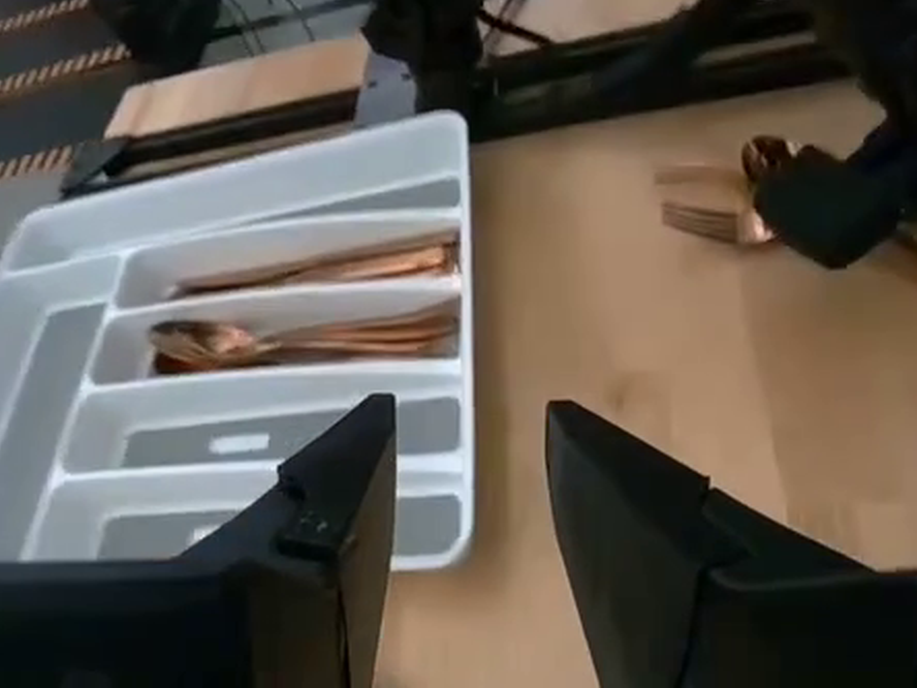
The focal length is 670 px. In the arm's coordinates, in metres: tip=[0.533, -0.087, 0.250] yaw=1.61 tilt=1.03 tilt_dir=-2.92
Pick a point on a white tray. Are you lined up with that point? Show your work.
White tray: at (83, 459)
Spot straight below the gripper: (613, 685)
Gap right in the image ~ -0.300 m
Gap up in the image ~ 0.134 m
Image right, in the arm's axes = (cos(yaw), sin(yaw)) = (cos(1.61), sin(1.61)) = (-0.039, 0.999)
Image up, in the arm's axes = (-sin(yaw), cos(yaw)) = (-0.999, -0.039)
Move = gap right * image right + gap up * image up = -0.300 * (-0.039, 0.999) + 0.134 * (-0.999, -0.039) = (-0.122, -0.305) m
Target = tip + move = (0.533, -0.087) + (-0.122, -0.305) = (0.411, -0.392) m
Distance to move = sqrt((-0.122)**2 + (-0.305)**2) = 0.328 m
Lined up (within 0.02 m)? 0.328 >= 0.02, so no
